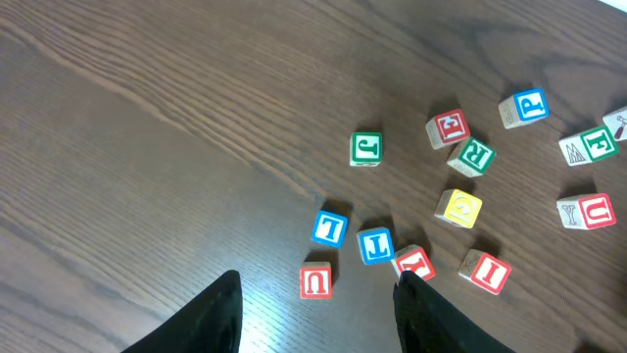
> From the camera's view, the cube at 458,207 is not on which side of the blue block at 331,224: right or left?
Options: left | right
left
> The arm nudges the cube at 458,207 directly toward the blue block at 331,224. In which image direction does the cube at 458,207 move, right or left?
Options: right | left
left
